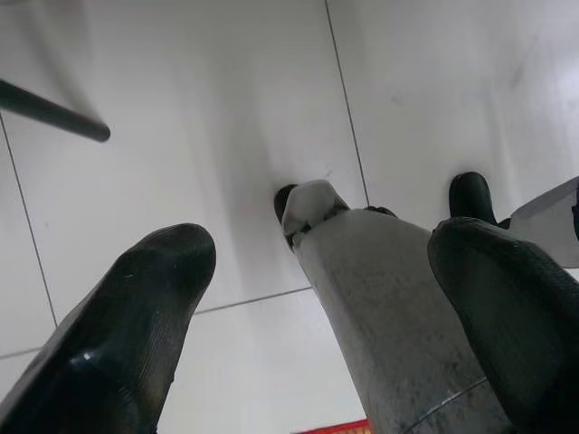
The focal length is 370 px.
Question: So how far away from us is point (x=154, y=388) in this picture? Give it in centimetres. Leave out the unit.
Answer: 6.7

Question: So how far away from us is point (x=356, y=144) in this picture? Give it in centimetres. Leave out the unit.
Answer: 60.8

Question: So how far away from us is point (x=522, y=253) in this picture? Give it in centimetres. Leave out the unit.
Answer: 7.1

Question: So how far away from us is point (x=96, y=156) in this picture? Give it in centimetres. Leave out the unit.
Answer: 58.9

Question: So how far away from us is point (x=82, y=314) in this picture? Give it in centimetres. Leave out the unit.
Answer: 6.1

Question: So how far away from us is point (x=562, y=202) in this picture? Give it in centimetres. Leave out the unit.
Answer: 38.9

